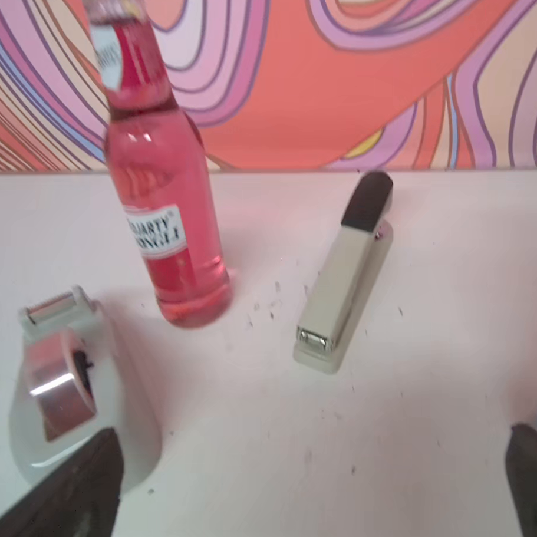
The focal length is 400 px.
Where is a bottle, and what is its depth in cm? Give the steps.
Location: (154, 143)
Edges: (105, 155), (193, 124)
Size in the image = sqrt((193 - 105)^2 + (155 - 124)^2) = 93 px
Physical size: about 4.9 cm
Depth = focal length * physical size / size in the image = 400 * 4.9 / 93 = 21.1 cm
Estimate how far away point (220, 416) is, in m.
0.243
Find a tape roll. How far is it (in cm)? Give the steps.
Location: (55, 362)
Edges: (44, 337), (78, 426)
Size in the image = sqrt((78 - 44)^2 + (426 - 337)^2) = 95 px
Physical size: about 4.8 cm
Depth = focal length * physical size / size in the image = 400 * 4.8 / 95 = 20.2 cm
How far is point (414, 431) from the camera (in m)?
0.237
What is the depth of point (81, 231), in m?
0.367
